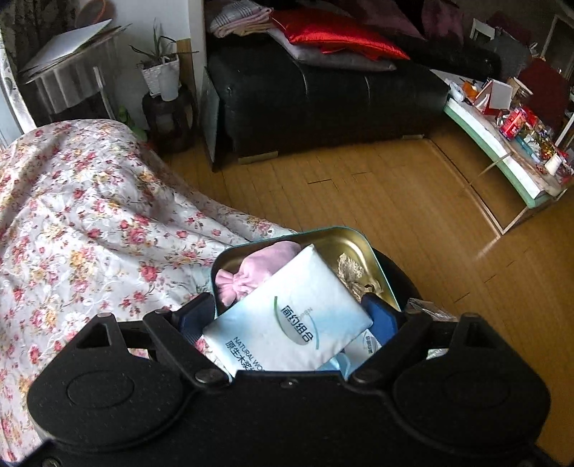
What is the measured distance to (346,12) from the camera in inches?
50.68

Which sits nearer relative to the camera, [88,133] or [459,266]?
[88,133]

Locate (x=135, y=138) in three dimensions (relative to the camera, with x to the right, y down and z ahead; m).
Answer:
(-0.315, -0.196, 0.461)

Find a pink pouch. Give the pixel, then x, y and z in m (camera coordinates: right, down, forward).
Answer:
(251,269), at (-0.039, 0.038, 0.280)

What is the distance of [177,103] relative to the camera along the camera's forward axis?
0.788 metres

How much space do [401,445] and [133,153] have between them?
52.6 centimetres

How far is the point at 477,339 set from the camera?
73 mm

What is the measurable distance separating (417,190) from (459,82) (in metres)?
0.822

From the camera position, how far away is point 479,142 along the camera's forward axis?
0.859 meters

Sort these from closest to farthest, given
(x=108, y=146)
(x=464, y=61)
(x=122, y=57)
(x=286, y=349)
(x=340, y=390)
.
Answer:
(x=340, y=390) → (x=286, y=349) → (x=108, y=146) → (x=122, y=57) → (x=464, y=61)

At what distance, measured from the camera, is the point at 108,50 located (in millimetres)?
470

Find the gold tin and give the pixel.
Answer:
(353, 239)

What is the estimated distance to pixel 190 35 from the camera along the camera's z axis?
713 millimetres

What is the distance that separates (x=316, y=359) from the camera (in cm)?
10.3

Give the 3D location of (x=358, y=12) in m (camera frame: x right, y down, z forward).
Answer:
(0.472, -1.486, 1.301)

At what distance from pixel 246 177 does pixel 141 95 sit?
52.0 centimetres

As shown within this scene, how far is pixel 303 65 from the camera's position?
0.714 meters

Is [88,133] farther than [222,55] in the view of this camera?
No

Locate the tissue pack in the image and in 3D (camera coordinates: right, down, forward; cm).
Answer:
[287,319], at (-0.1, 3.7, 11.0)

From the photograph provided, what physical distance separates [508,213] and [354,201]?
783 mm
